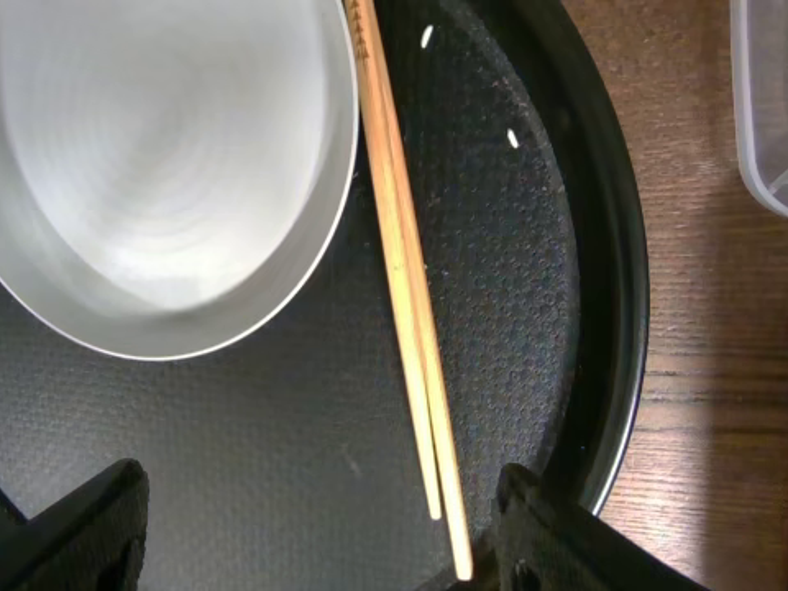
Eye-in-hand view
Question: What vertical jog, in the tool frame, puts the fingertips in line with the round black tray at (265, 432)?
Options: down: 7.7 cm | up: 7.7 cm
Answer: down: 7.7 cm

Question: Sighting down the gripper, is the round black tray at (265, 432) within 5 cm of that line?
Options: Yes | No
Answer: No

